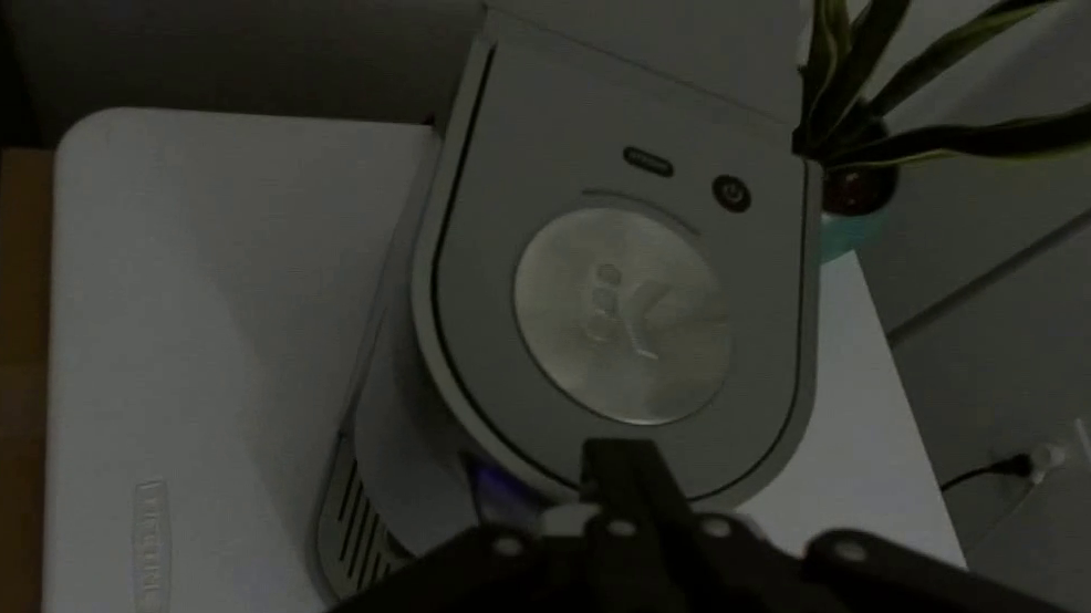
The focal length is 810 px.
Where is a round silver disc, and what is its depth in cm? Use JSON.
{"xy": [626, 315], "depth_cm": 21.0}
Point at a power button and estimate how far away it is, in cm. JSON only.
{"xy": [730, 193], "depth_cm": 23.5}
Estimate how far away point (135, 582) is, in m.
0.432
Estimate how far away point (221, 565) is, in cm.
44.8
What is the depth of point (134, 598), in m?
0.430
